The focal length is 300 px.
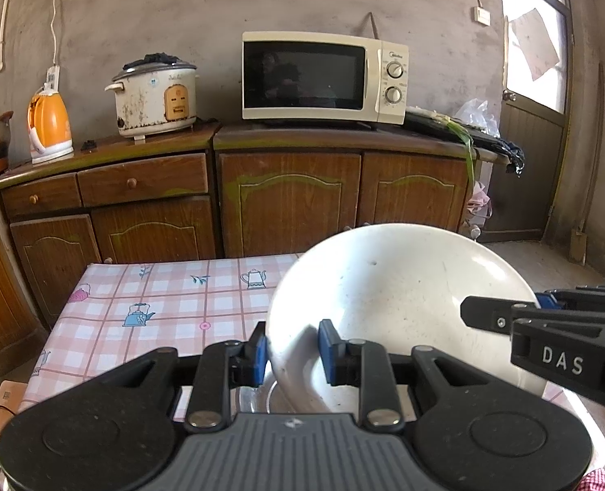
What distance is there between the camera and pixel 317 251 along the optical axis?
0.176 m

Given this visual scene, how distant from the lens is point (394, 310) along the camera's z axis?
184 mm

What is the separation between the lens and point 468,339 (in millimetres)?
160

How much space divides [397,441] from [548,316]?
0.103 metres

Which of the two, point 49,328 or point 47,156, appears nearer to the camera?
point 47,156

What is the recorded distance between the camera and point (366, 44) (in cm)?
68.9

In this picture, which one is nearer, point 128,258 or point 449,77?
point 128,258

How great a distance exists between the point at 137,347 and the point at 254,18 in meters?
1.180

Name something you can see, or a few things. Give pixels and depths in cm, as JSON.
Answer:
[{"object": "checked table", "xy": [166, 302], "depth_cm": 53.2}]

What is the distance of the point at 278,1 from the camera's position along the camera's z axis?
91.2 cm

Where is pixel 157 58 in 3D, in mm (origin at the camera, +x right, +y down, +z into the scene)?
(-425, -566, 704)

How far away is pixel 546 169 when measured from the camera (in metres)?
1.576

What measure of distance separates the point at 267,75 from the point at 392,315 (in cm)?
73.7

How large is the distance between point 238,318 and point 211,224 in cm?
38.1

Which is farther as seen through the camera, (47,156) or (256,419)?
(47,156)

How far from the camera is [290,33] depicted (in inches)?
25.78

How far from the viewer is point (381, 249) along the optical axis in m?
0.189

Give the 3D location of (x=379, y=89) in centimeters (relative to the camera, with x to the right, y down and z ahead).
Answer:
(21.8, -44.1, 75.4)
